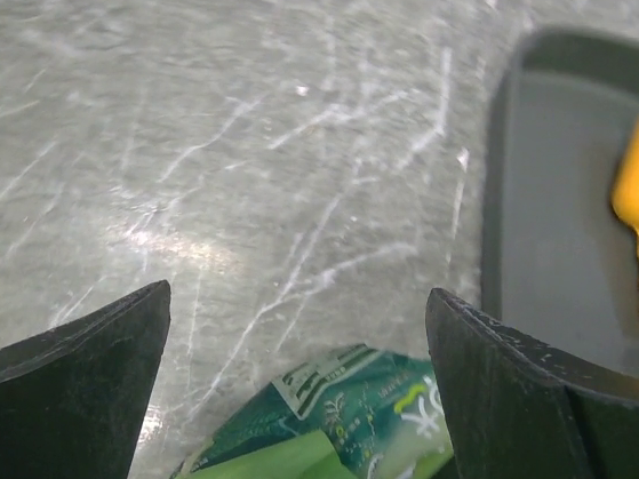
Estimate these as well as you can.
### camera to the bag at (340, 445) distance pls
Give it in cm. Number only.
26.4

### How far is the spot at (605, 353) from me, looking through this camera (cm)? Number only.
45.0

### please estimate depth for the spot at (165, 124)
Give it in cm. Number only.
40.3

